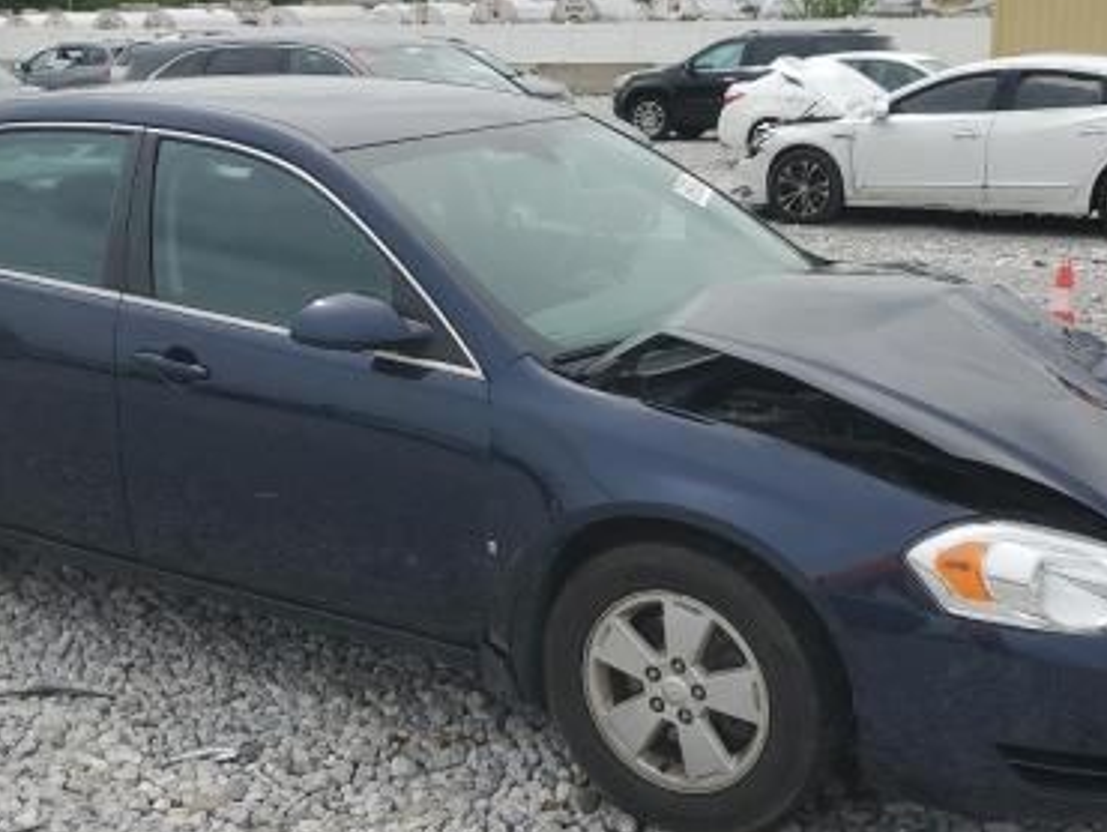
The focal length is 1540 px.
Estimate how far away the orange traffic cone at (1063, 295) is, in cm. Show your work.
Edge pixels: (1063, 257), (1063, 324)
Actual size ≈ 31.9 cm
Size in the image = 324 − 257 = 67 px
Depth = focal length × actual size / size in the image = 1540 × 31.9 / 67 = 733.2 cm
